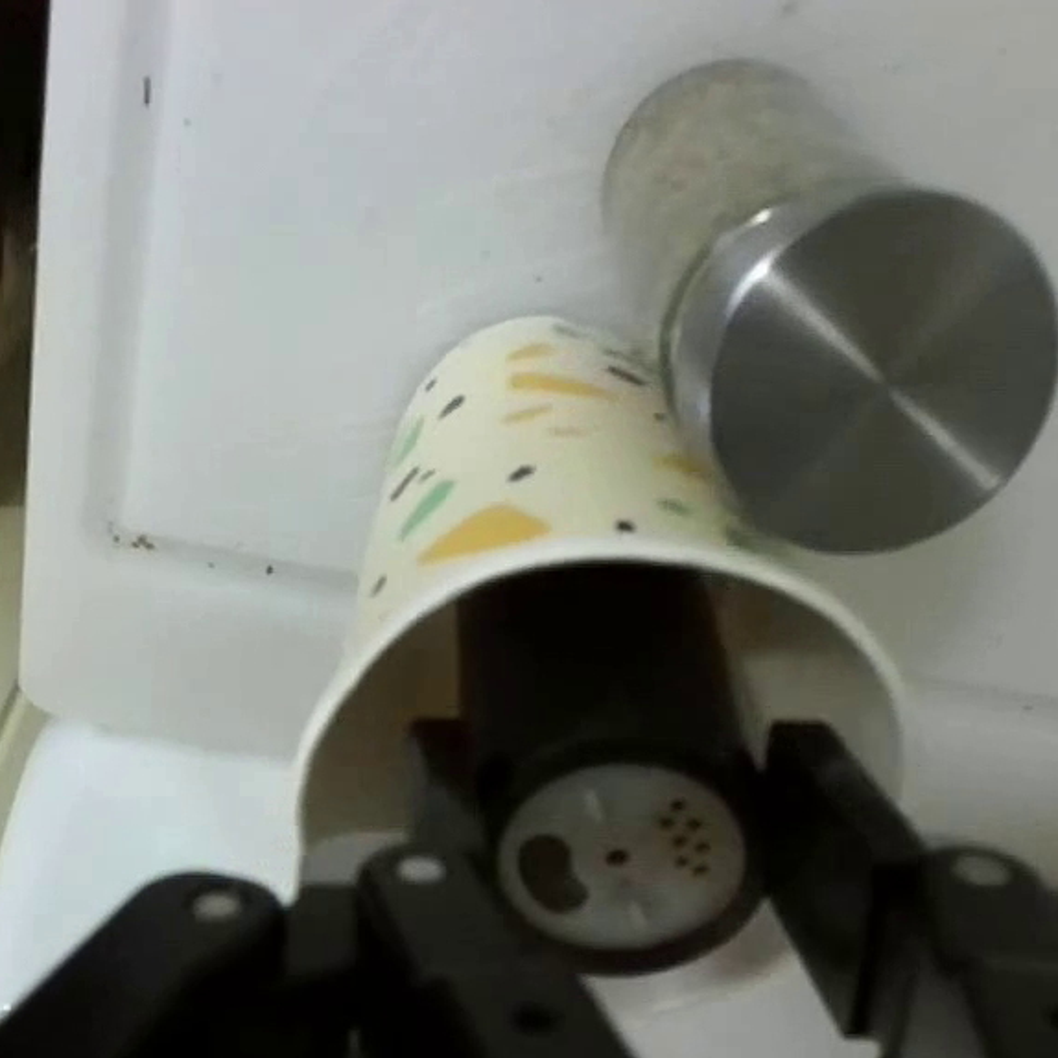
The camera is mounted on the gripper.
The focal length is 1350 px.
Prompt: How far off is the metal lid at (885,371) from whoever took this picture in cm? Tell me briefly.
Response: About 16.0 cm.

Prompt: how wide would u say the metal lid at (885,371) is
(Unit: cm) Tell me briefly.
Response: 4.3 cm or so.

